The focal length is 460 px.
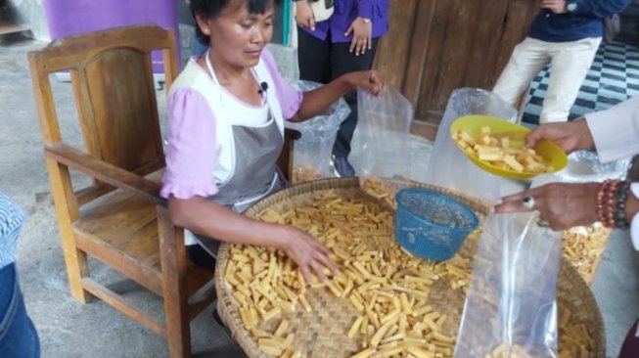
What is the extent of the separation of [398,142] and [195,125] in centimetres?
67

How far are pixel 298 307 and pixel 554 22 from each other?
6.82 feet

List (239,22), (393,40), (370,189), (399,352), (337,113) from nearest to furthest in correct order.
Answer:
(399,352)
(239,22)
(370,189)
(337,113)
(393,40)

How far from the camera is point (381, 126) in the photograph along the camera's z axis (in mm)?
1476

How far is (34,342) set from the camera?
0.95 meters

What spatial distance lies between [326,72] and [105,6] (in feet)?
7.40

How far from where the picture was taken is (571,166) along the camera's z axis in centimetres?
205

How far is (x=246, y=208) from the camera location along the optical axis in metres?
1.32

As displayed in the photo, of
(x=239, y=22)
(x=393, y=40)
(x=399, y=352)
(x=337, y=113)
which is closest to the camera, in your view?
(x=399, y=352)

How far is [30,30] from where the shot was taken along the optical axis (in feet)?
16.1

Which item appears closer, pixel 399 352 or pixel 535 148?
pixel 399 352

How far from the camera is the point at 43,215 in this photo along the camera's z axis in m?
2.20

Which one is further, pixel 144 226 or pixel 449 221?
pixel 144 226

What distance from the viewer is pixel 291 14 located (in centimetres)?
322

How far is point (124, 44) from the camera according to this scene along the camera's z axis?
1.45 meters

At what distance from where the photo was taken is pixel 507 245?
0.92 m

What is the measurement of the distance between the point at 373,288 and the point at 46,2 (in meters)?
3.88

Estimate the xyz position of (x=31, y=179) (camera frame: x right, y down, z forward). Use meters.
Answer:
(-1.53, 0.00, 2.47)

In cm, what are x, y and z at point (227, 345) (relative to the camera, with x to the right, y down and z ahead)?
(-33, 59, 164)

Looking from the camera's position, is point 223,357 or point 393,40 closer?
point 223,357

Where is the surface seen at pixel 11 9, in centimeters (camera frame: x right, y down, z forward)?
(-332, -183, 498)

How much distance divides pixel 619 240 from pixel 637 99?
1421 millimetres

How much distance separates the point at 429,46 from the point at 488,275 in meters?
2.33
